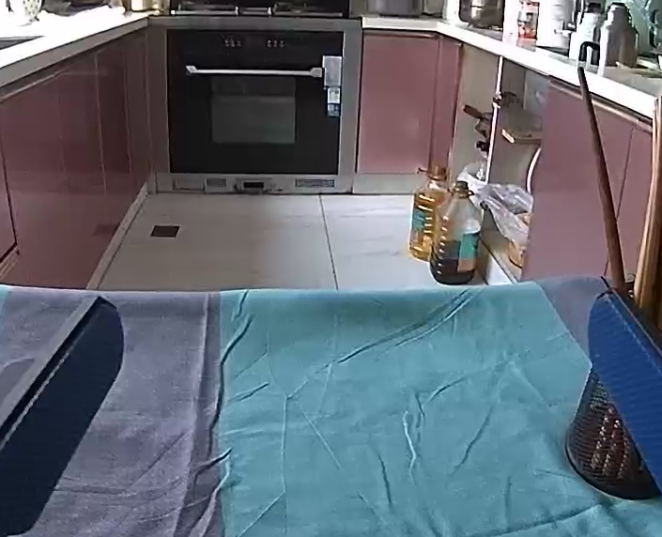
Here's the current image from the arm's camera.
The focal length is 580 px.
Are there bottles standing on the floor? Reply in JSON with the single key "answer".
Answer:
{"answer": "yes"}
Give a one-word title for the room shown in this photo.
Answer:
Kitchen
Find the distance between the holder at pixel 609,451 and the camera. Answer in metres. Answer in JSON.
Answer:
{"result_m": 0.28}
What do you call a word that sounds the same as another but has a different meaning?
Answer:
It is called a homophone.
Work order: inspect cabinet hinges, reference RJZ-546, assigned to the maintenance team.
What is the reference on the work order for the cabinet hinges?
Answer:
RJZ-546
Estimate how far from the lens the oven at pixel 260,99 is. Answer in metres. Answer in JSON.
Answer:
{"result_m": 2.34}
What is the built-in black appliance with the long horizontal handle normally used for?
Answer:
Baking and roasting food
